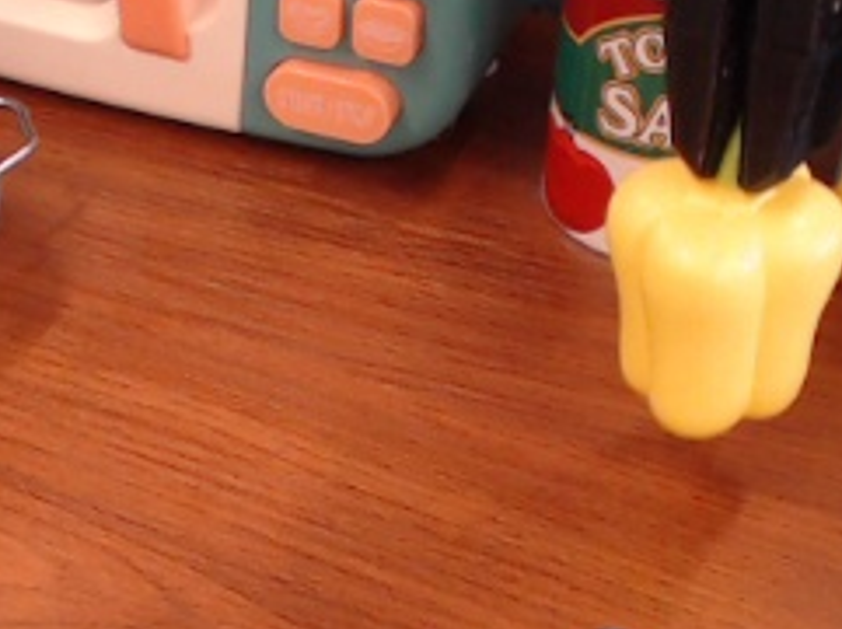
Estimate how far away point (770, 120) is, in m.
0.437
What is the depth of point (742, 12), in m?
0.441
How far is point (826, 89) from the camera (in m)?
0.427
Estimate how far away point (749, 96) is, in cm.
46.0
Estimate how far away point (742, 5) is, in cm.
44.0
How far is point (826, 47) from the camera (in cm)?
42.0
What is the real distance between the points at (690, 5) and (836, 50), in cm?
3.2
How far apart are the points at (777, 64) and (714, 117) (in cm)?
2.4
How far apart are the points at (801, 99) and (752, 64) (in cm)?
3.0
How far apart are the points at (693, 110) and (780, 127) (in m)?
0.020
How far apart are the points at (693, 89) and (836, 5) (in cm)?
3.8
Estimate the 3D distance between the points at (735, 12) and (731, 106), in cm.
2.3
